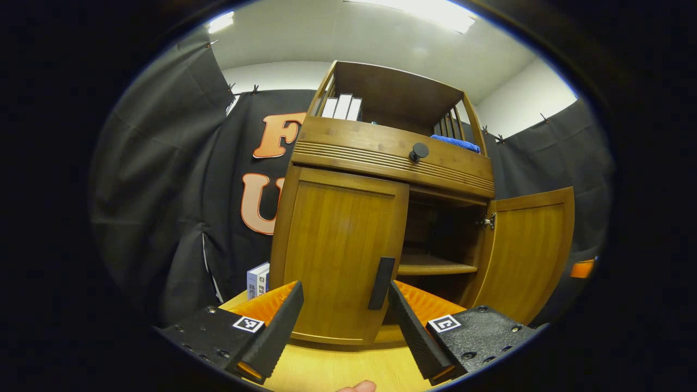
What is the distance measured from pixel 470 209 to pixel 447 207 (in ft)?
0.346

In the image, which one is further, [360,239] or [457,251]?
[457,251]

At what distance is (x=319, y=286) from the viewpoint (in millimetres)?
321

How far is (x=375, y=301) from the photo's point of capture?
29.8 centimetres

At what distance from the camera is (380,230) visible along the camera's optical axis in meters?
0.344

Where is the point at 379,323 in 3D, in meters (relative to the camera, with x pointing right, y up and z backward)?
(0.076, -0.336, -0.311)

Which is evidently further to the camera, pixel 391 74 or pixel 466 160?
pixel 391 74

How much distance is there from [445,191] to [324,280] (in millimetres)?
350

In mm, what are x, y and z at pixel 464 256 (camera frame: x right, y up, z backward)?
(352, -194, -413)

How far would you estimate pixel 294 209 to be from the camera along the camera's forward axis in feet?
1.114

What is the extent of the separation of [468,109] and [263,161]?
36.43 inches

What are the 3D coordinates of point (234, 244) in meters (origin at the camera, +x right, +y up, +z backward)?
(-0.603, -0.272, -0.761)

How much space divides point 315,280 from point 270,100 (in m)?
1.043

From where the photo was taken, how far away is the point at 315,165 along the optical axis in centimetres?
35.8

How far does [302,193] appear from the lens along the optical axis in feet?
1.132

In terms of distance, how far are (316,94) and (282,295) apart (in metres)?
0.535

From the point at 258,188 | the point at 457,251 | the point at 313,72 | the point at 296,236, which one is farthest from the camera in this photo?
the point at 313,72

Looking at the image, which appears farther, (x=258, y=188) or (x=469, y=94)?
(x=469, y=94)

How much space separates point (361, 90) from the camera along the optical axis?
2.087ft

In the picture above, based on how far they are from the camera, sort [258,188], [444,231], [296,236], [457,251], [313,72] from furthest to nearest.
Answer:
[313,72] → [258,188] → [444,231] → [457,251] → [296,236]

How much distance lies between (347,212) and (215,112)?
102.7 centimetres

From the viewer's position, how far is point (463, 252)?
421mm

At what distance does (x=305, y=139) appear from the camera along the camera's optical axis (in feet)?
1.201
